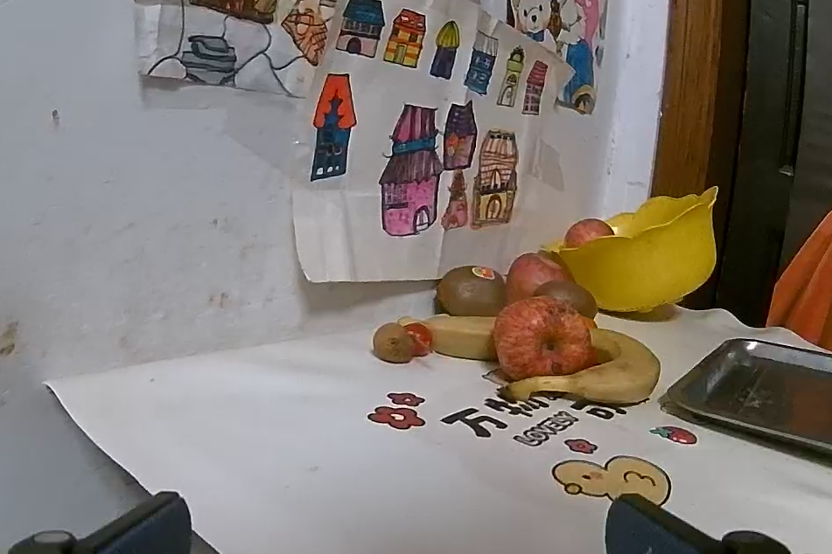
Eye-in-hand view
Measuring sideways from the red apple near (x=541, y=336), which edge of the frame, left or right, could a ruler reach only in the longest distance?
left
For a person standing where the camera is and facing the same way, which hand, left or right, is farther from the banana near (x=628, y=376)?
left
